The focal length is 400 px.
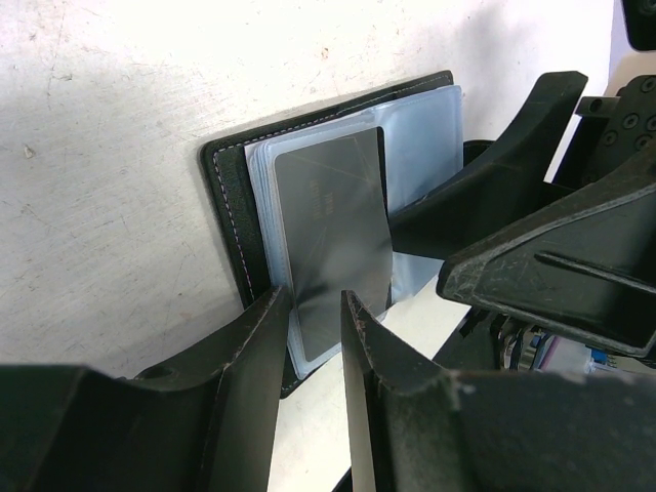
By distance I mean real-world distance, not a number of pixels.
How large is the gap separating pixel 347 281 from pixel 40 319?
107mm

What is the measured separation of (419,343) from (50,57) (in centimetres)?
22.1

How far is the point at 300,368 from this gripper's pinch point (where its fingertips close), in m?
0.033

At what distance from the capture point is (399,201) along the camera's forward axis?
0.186 meters

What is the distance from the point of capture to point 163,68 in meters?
0.112

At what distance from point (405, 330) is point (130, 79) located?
0.183 m

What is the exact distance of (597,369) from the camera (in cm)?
70.3

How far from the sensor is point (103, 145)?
4.08 inches

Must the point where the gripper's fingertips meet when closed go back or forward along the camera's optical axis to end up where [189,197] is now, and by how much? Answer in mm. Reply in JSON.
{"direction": "back", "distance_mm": 26}

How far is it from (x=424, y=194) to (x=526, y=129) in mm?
55

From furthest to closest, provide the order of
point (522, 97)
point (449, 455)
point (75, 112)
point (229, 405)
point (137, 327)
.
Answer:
point (522, 97) → point (137, 327) → point (75, 112) → point (229, 405) → point (449, 455)

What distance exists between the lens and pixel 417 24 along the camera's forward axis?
193 millimetres

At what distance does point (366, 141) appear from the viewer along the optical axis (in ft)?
0.526

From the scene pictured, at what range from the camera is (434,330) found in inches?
10.15

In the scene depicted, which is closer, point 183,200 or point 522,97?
point 183,200

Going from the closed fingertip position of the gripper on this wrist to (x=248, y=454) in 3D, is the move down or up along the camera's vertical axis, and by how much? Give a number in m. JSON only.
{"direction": "down", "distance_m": 0.024}

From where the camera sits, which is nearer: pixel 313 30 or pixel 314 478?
pixel 313 30

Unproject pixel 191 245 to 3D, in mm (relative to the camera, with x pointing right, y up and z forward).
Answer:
(-42, 2, 126)

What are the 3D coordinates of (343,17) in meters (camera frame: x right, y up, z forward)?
(0.007, 0.092, 0.158)

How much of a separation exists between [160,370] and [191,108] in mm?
80

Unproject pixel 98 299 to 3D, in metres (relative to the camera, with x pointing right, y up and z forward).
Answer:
(-0.062, -0.013, 0.109)

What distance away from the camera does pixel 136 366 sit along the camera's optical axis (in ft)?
0.393

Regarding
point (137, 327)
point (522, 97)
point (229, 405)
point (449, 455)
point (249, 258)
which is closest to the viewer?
point (449, 455)

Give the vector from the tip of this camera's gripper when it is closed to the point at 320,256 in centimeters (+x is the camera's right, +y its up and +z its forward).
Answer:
(0.3, 1.5, 0.6)

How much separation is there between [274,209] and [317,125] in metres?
0.038

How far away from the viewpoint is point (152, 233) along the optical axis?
0.117m
